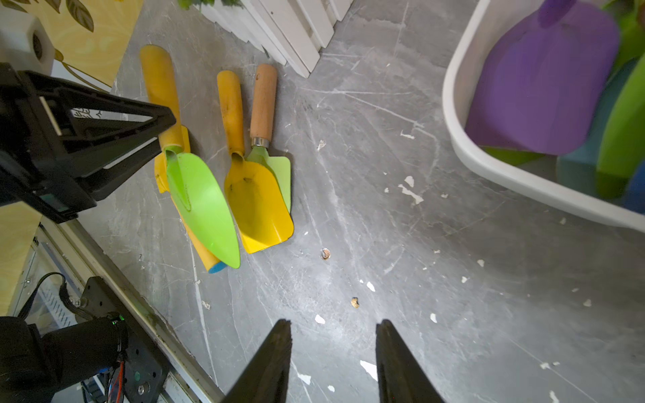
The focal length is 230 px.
You're trying to reach the yellow shovel at pixel (252, 189). Move left or right?
=> Left.
How far should I advance the hand so its fingertips are level with the yellow shovel at pixel (252, 189) (centimetres)?
=> Close to 15 centimeters.
Along the line the hand is pointing, how far ahead of the fingertips does the white storage box at pixel (592, 209) lie (centimetres)?
=> 3 centimeters along the approach axis.
Need the left-right offset of the white storage box at pixel (592, 209) wrt the fingertips. (in centimetres)
=> My estimate is 13 centimeters to the right.
From the gripper's perspective, how far above or below its aim is the white storage box at pixel (592, 209) (centimetres)?
=> Move 4 centimeters up.
